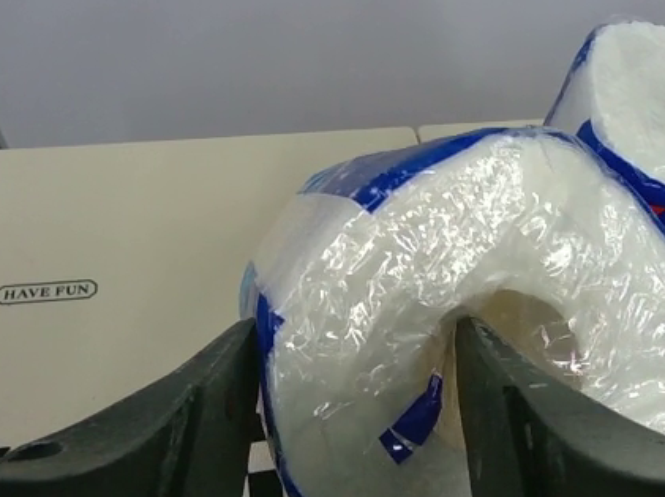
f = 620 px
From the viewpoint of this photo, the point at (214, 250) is 29.8 cm away.
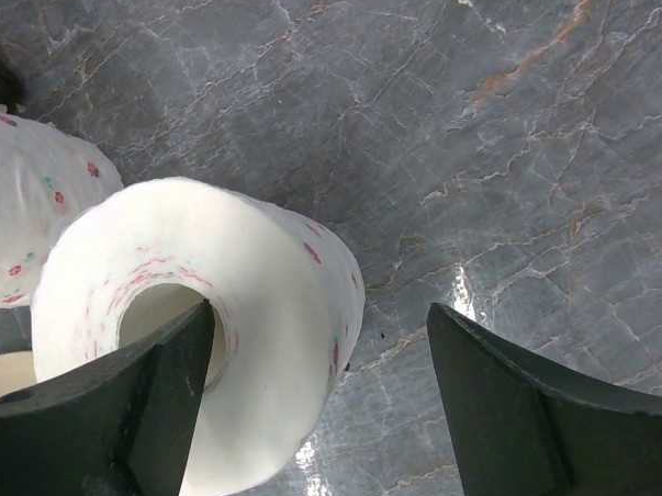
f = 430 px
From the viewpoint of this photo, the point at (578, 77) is 22.7 cm away.
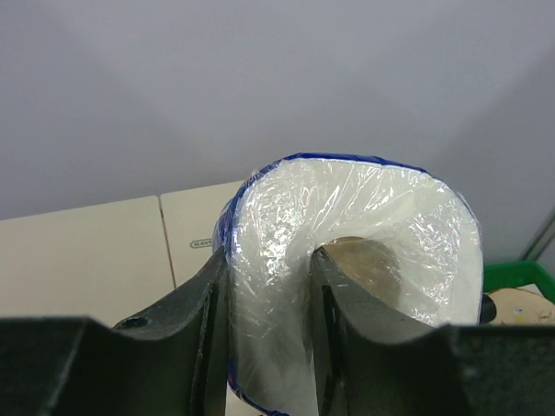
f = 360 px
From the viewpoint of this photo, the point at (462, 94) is 58.7 cm away.
